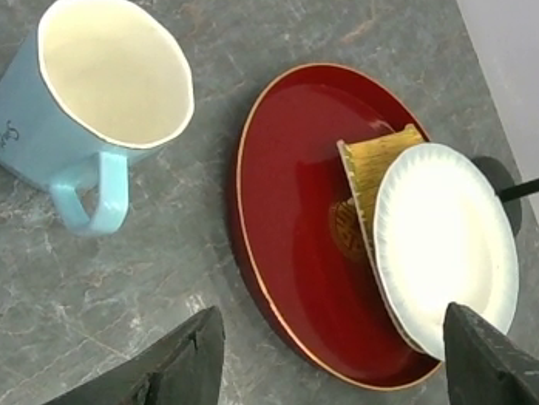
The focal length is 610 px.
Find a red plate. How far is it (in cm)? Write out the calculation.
Location: (294, 229)
Opposite edges: (321, 63), (340, 377)
Apparent size = √((340 − 321)² + (377 − 63)²) = 315 px
Actual size ≈ 28.2 cm
Distance from the camera = focal length × actual size ÷ apparent size = 610 × 28.2 ÷ 315 = 54.6 cm
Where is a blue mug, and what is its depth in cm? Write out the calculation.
Location: (94, 90)
Opposite edges: (37, 186), (149, 16)
Apparent size = √((149 − 37)² + (186 − 16)²) = 204 px
Actual size ≈ 11.4 cm
Distance from the camera = focal length × actual size ÷ apparent size = 610 × 11.4 ÷ 204 = 34.1 cm
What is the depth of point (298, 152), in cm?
53.6
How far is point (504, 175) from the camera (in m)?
0.775
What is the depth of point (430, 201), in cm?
58.6
